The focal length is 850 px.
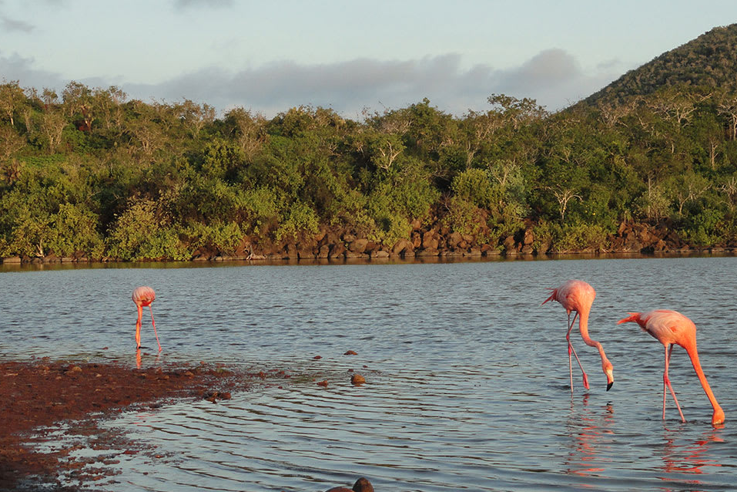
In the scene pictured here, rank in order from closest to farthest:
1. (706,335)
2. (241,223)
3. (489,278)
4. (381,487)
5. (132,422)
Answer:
(381,487), (132,422), (706,335), (489,278), (241,223)

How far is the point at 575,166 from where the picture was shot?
252 ft

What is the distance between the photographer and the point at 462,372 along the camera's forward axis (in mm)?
14976

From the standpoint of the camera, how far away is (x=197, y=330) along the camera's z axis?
22.0 metres

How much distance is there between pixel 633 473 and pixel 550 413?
292 centimetres

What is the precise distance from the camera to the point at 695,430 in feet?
33.9

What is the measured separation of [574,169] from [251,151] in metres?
29.1

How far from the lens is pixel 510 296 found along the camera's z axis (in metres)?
31.3

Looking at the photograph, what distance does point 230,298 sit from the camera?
31585mm

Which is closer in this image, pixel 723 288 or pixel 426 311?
pixel 426 311

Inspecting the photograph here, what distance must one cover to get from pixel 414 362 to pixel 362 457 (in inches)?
280

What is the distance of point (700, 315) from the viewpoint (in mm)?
23812

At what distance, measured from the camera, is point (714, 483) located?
8139 millimetres

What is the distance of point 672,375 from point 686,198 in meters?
62.5

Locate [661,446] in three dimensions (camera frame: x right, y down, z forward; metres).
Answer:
(3.33, 2.27, 9.59)

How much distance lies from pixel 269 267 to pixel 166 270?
646 centimetres

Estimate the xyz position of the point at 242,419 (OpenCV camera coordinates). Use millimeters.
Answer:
(-1635, 2264, 11179)

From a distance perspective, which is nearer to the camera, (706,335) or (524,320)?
(706,335)

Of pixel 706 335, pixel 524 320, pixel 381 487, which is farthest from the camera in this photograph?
pixel 524 320

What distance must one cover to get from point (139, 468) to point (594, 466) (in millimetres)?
4660

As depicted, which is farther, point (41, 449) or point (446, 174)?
point (446, 174)

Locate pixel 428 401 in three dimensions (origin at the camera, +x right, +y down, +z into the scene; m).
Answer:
(0.88, 2.26, 12.41)

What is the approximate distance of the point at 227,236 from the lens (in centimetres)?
6738
